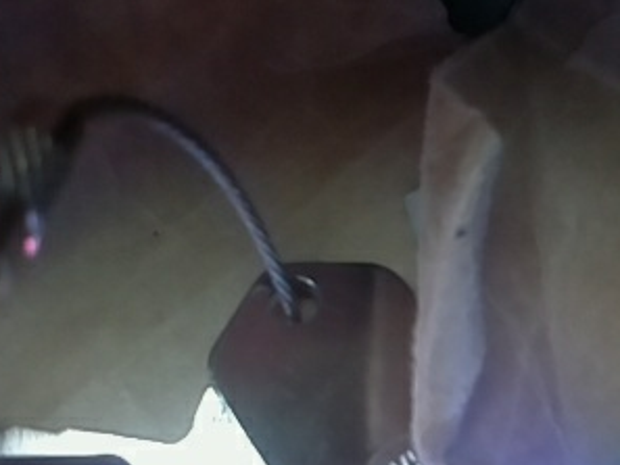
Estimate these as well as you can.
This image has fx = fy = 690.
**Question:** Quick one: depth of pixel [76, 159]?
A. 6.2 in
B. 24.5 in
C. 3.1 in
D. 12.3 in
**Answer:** C. 3.1 in

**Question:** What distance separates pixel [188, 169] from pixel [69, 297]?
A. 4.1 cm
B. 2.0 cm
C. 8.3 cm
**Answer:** B. 2.0 cm

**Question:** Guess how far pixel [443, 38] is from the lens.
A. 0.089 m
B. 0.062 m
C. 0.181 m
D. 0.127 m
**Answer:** A. 0.089 m

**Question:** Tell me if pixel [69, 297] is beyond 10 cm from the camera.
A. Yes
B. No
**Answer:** B. No

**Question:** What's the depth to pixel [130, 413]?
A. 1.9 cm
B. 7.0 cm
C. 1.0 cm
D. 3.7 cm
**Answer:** B. 7.0 cm

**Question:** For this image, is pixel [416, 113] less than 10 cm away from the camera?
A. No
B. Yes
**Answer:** B. Yes

